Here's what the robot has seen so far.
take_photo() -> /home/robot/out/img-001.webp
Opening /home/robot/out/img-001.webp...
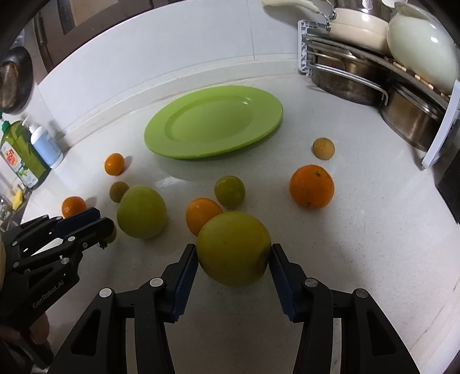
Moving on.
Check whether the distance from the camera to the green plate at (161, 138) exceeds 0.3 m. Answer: no
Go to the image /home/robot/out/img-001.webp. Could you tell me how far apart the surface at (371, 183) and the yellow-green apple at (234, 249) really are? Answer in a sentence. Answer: The actual distance between the surface at (371, 183) and the yellow-green apple at (234, 249) is close to 0.187 m.
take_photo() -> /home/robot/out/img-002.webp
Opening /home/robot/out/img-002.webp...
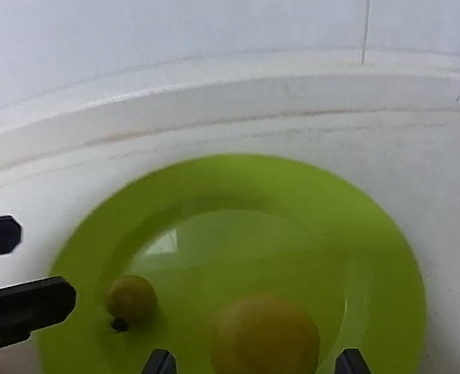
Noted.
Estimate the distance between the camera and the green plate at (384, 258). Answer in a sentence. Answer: The green plate at (384, 258) appears at a camera distance of 0.200 m.
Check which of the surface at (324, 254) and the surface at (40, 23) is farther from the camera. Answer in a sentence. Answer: Between the surface at (324, 254) and the surface at (40, 23), the more distant from the lens is the surface at (40, 23).
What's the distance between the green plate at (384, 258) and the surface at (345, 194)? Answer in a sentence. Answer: Going straight from the green plate at (384, 258) to the surface at (345, 194) covers 0.055 m.
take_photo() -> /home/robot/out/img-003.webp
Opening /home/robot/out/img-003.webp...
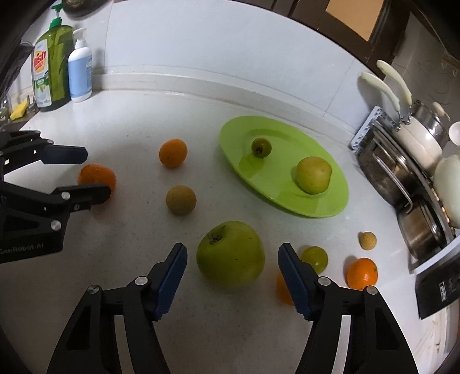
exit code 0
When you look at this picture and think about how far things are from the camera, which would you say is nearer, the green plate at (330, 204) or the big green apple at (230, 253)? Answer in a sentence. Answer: Comparing the green plate at (330, 204) with the big green apple at (230, 253), the nearer to the camera is the big green apple.
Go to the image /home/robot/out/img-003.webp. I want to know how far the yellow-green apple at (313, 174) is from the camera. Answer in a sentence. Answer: The camera sees the yellow-green apple at (313, 174) at a depth of 0.201 m.
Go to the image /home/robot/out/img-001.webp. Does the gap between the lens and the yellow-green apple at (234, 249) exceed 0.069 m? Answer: yes
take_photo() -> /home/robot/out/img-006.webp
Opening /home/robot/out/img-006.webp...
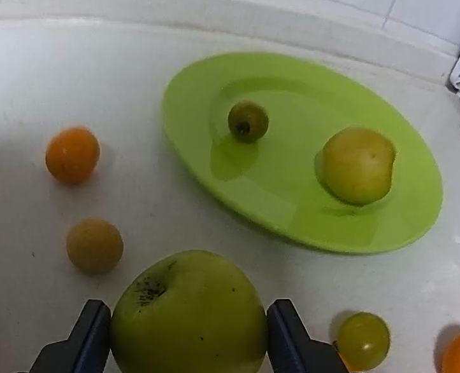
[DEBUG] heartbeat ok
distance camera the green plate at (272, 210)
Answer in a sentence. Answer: From the lens, the green plate at (272, 210) is about 0.224 m away.
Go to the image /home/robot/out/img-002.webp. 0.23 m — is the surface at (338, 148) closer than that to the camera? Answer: no
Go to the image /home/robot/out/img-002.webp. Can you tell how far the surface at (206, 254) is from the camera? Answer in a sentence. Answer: From where the picture was taken, the surface at (206, 254) is about 0.232 m away.
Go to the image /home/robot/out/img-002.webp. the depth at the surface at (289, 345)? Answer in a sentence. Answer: By my estimate, the surface at (289, 345) is 0.137 m from the camera.
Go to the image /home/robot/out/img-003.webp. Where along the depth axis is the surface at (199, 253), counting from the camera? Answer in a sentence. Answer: In camera coordinates, the surface at (199, 253) has a depth of 0.118 m.
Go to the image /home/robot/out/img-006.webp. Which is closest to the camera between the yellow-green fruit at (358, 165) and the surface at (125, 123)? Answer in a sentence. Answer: Of the yellow-green fruit at (358, 165) and the surface at (125, 123), nearest the camera position is the yellow-green fruit at (358, 165).
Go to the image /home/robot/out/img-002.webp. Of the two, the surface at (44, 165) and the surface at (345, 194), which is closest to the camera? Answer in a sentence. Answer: The nearer to the camera, of the surface at (44, 165) and the surface at (345, 194), is the surface at (345, 194).
